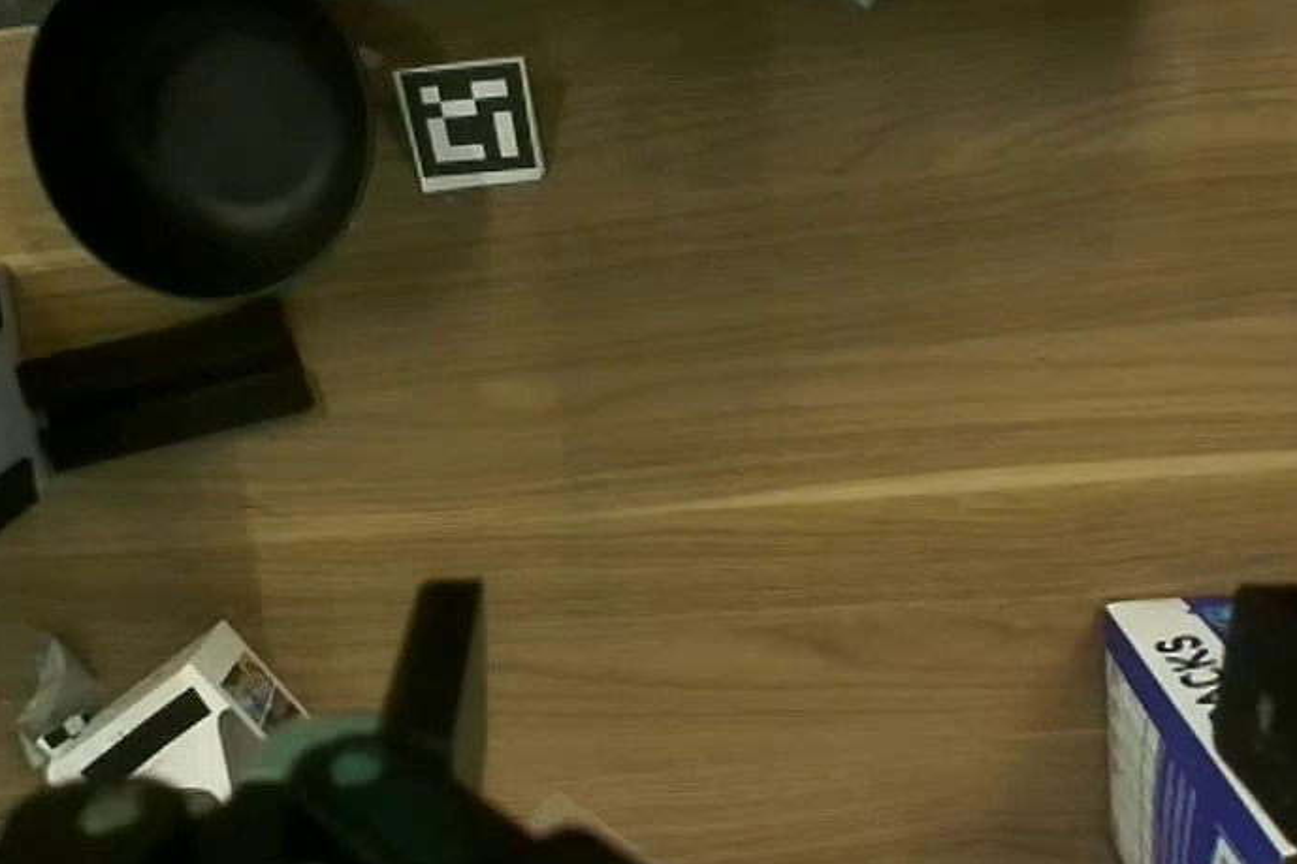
the marker block at column 471, row 123 width across: 0.070 m.
the blue box at column 1205, row 810 distance from lens: 0.659 m.
camera depth of the black pan at column 198, row 113: 0.738 m.
range to the marker block at column 471, row 123: 0.721 m.
